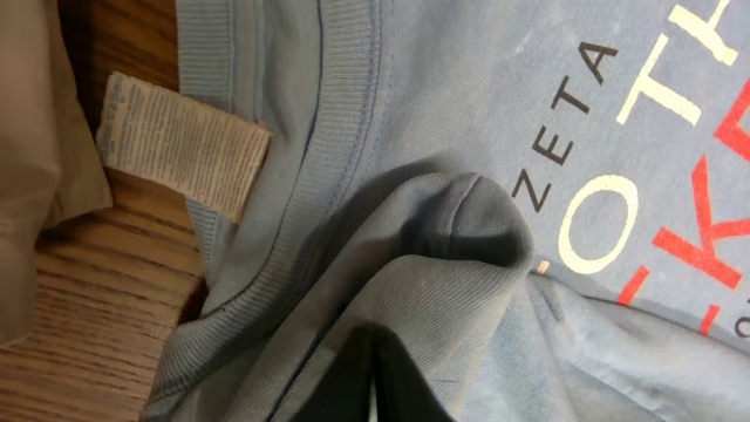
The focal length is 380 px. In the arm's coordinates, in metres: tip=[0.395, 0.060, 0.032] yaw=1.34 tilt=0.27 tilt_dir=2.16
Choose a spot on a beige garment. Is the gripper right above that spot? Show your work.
Beige garment: pixel (48, 151)
Going straight down, the gripper lands at: (368, 331)
Gap right in the picture ≈ -0.074 m
Gap up in the picture ≈ 0.047 m
Picture right, in the arm's axes = (cos(yaw), sin(yaw)) = (cos(1.34), sin(1.34)) = (0.229, 0.973)
Picture up, in the arm's axes = (-sin(yaw), cos(yaw)) = (-0.973, 0.229)
Move = gap right × picture right + gap up × picture up = -0.074 × (0.229, 0.973) + 0.047 × (-0.973, 0.229) = (-0.063, -0.061) m
Goal = tip + move = (0.395, 0.060) + (-0.063, -0.061) = (0.332, -0.001) m
Length of the move = √((-0.063)² + (-0.061)²) = 0.088 m
Lined up (within 0.02 m)? 0.088 ≥ 0.02, so no
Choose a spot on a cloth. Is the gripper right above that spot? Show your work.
Cloth: pixel (400, 89)
Going straight down, the gripper lands at: (368, 331)
Gap right in the picture ≈ 0.015 m
Gap up in the picture ≈ 0.063 m
Picture right, in the arm's axes = (cos(yaw), sin(yaw)) = (cos(1.34), sin(1.34)) = (0.229, 0.973)
Picture up, in the arm's axes = (-sin(yaw), cos(yaw)) = (-0.973, 0.229)
Move = gap right × picture right + gap up × picture up = 0.015 × (0.229, 0.973) + 0.063 × (-0.973, 0.229) = (-0.058, 0.029) m
Goal = tip + move = (0.395, 0.060) + (-0.058, 0.029) = (0.337, 0.089) m
Length of the move = √((-0.058)² + 0.029²) = 0.065 m
Lined up (within 0.02 m)? 0.065 ≥ 0.02, so no
